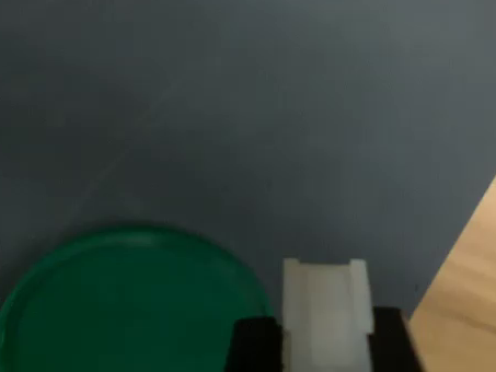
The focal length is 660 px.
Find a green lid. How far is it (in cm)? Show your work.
Location: (143, 300)
Edges: (6, 299), (266, 299)
Size in the image = 266 - 6 = 260 px
Actual size ~ 7.9 cm
Depth = focal length * actual size / size in the image = 660 * 7.9 / 260 = 20.1 cm
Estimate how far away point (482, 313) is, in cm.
22.8
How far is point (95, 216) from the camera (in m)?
0.203
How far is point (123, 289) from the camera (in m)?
0.209
